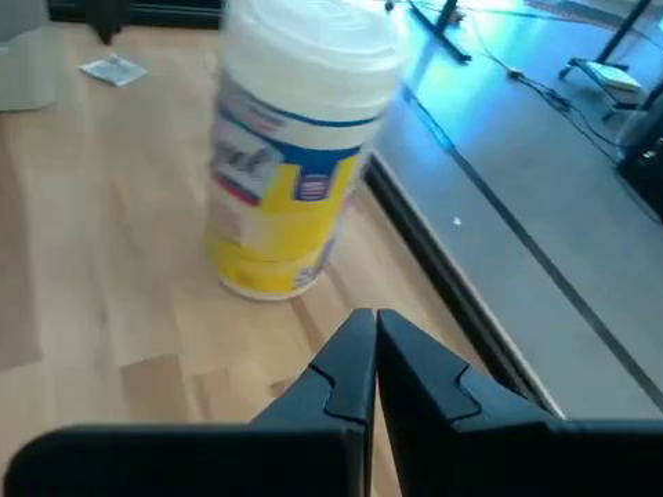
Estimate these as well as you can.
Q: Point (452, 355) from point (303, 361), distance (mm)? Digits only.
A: 277
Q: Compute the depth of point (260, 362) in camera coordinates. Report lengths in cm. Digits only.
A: 33.3
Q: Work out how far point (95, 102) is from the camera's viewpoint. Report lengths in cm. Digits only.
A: 46.7
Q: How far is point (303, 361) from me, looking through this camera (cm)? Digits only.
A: 34.3
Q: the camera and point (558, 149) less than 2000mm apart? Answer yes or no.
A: No.
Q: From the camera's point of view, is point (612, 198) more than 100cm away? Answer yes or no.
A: Yes.
